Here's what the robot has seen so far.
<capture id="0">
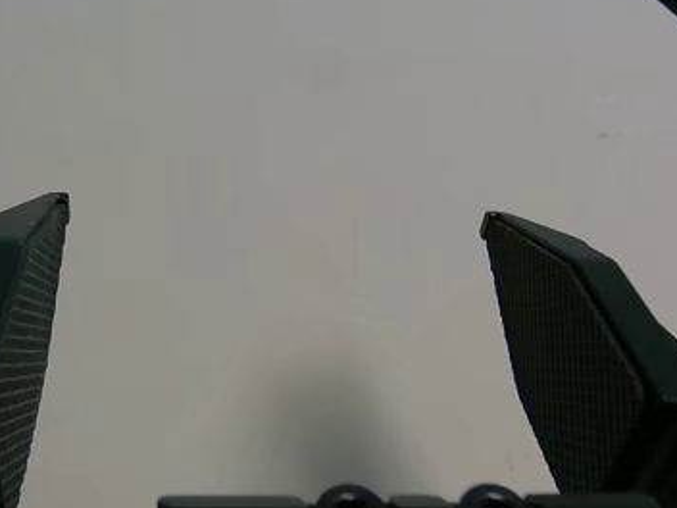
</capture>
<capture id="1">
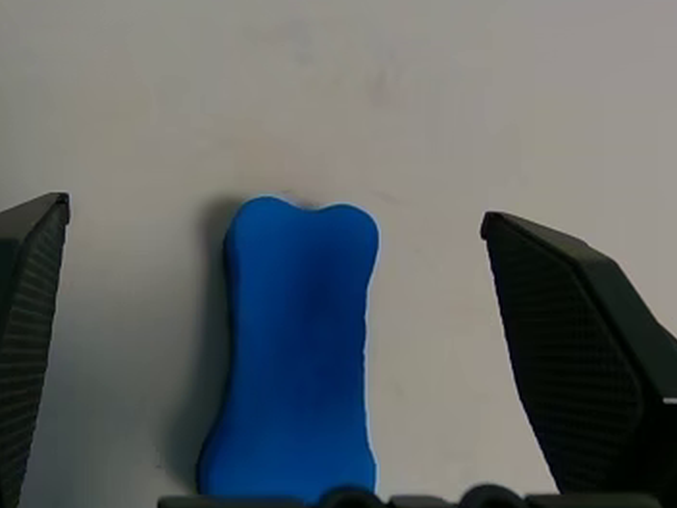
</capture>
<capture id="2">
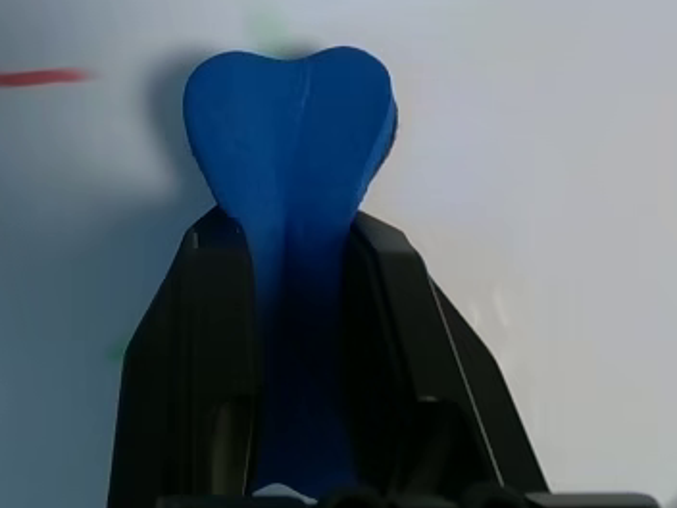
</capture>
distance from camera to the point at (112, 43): 163 mm
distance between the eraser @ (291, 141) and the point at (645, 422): 101 mm
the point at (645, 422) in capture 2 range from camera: 171 mm
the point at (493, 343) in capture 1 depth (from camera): 210 mm
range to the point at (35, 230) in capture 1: 107 mm
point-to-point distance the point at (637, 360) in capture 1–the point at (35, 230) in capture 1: 82 mm
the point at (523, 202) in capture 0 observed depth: 235 mm
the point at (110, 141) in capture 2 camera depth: 165 mm
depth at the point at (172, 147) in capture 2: 164 mm
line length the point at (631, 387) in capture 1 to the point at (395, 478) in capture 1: 118 mm
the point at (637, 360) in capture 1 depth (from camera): 95 mm
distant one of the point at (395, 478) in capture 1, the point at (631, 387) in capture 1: the point at (395, 478) in capture 1
